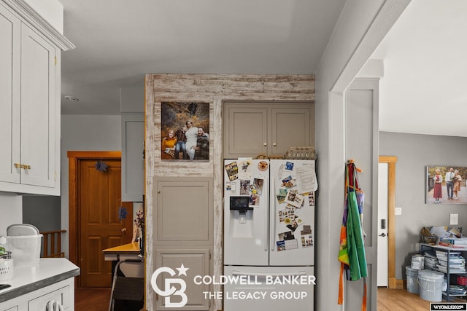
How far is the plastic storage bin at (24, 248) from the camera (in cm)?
277.7
